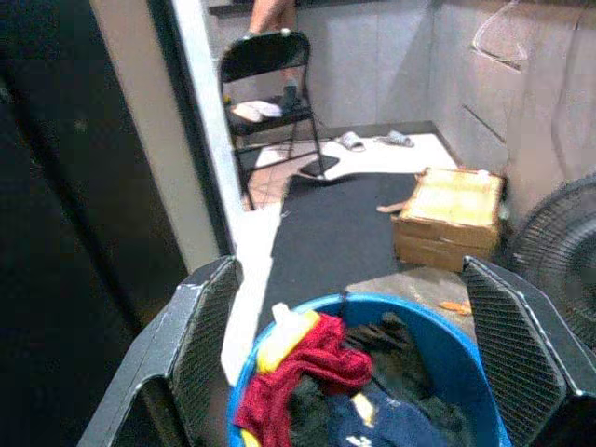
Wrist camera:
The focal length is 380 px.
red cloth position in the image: 308,368
